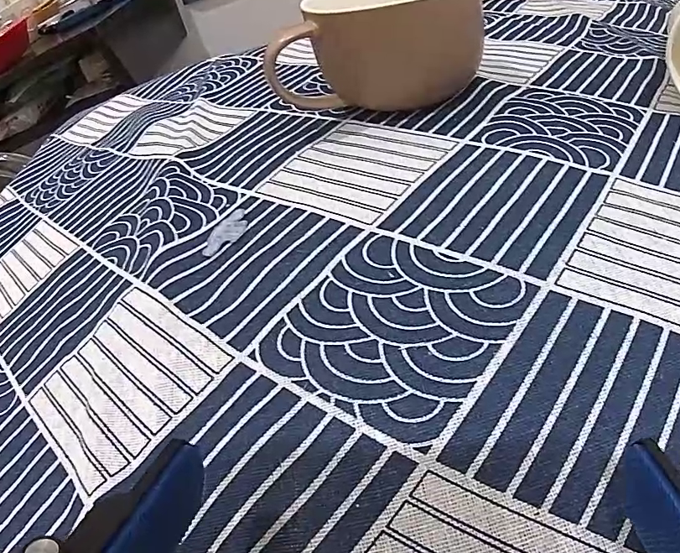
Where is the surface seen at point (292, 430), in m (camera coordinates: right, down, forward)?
(-0.015, 0.045, 0.149)

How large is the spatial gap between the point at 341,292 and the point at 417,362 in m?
0.043

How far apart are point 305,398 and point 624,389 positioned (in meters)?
0.095

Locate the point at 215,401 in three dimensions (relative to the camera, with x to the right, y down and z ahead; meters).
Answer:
(-0.041, 0.040, 0.163)

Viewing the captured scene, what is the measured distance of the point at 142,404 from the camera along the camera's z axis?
0.559 feet

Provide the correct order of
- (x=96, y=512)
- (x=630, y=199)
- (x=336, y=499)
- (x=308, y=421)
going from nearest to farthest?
(x=96, y=512) → (x=336, y=499) → (x=308, y=421) → (x=630, y=199)

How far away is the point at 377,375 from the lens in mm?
156

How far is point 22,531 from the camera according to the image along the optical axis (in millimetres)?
142

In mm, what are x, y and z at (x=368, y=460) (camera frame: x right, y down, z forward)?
(7, 50, 135)

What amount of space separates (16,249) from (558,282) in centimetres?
31.6

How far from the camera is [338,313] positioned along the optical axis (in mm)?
178

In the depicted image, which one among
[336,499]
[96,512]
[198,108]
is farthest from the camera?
[198,108]

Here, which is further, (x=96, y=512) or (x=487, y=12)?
(x=487, y=12)

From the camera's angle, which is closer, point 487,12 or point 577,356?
point 577,356

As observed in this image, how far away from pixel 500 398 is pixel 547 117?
0.168 meters

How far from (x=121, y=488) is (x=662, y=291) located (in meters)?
0.189

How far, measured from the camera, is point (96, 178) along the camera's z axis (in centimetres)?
33.2

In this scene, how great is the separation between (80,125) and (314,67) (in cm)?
24.1

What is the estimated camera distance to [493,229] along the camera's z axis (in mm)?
191

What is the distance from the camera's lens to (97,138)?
398 mm

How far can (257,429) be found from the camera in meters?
0.152

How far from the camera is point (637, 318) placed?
14.4 centimetres
